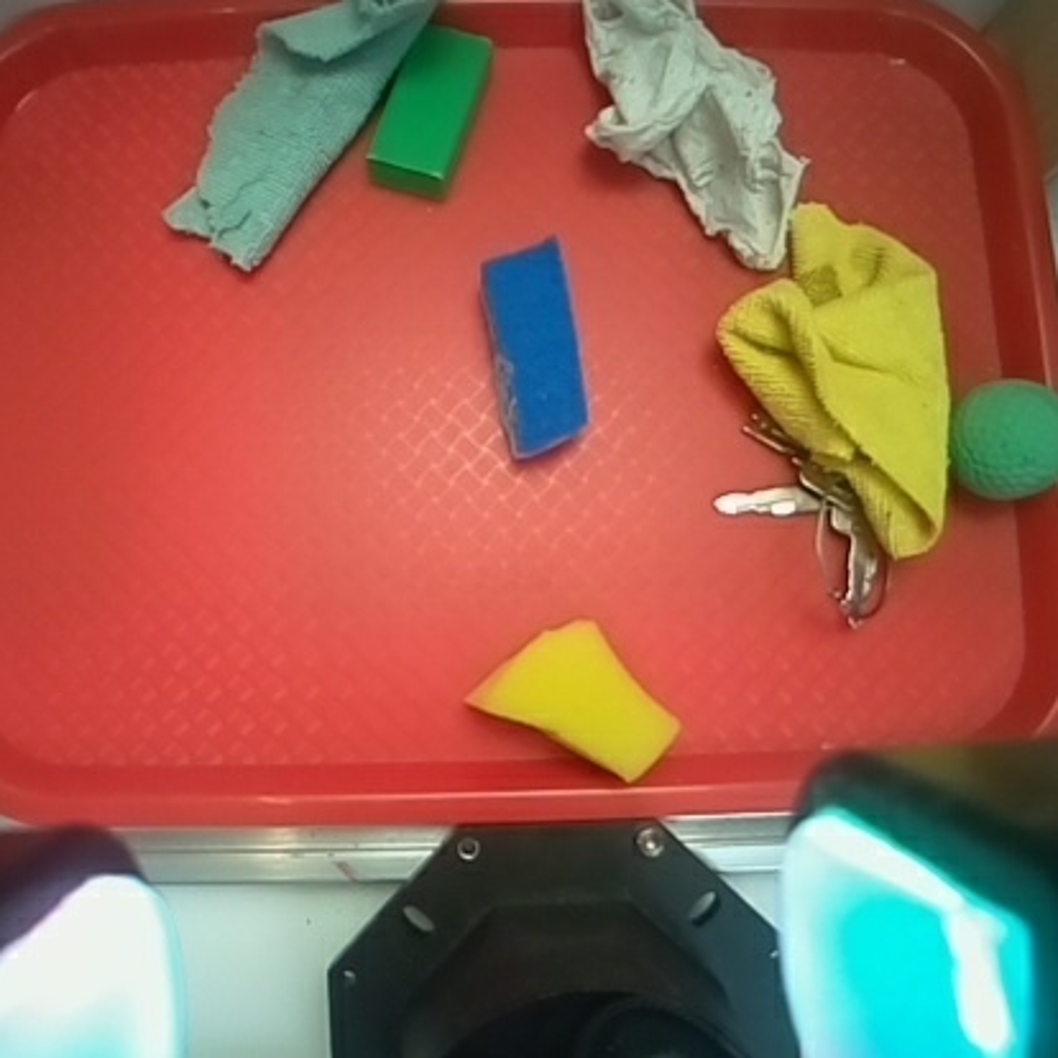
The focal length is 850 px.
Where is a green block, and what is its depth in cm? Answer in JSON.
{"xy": [430, 111], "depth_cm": 29.3}
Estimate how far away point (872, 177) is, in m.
0.307
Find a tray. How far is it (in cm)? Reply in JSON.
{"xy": [226, 596], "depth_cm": 28.5}
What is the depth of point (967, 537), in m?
0.297
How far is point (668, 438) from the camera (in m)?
0.295
